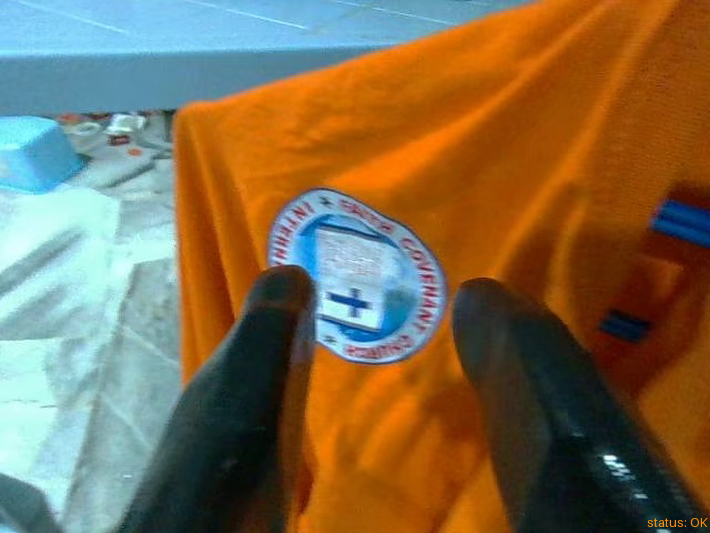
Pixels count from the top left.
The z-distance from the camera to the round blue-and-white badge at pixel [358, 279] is 19.3 cm.
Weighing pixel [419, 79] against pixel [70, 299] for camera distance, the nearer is pixel [419, 79].
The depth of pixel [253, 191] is 20.2 cm.
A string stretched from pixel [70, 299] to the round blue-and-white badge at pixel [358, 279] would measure 116.6 cm.
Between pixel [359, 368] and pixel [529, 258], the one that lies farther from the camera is pixel [359, 368].
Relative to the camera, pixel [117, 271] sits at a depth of 119.1 cm.
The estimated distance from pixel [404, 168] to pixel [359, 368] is 9.8 cm.
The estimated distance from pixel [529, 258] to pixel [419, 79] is 6.7 cm.
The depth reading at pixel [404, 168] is 16.1 cm.
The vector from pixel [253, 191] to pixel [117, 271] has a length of 115.6 cm.
